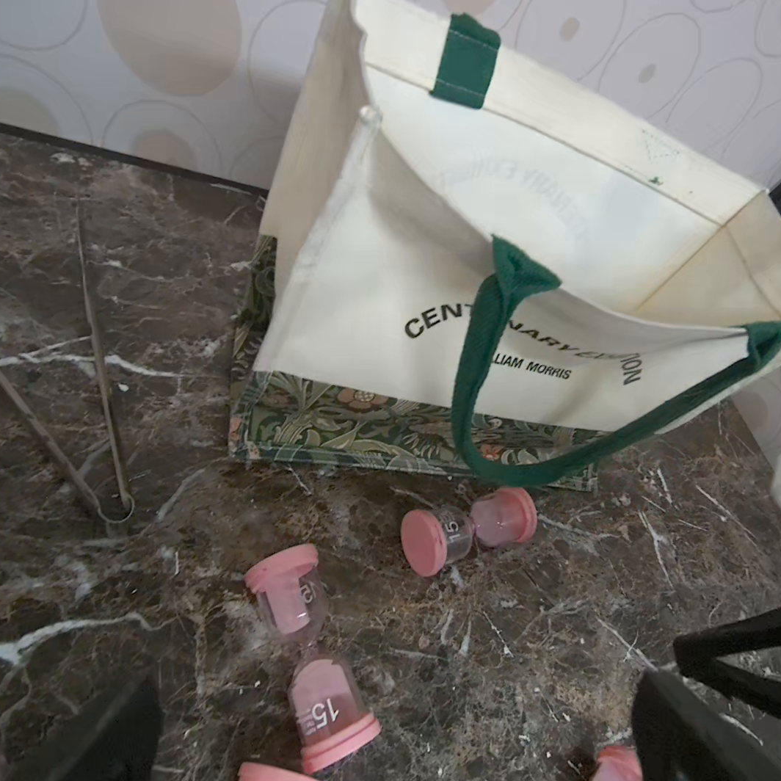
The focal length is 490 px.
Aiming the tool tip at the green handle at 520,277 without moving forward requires five centimetres right and five centimetres up.
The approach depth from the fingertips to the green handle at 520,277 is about fourteen centimetres.
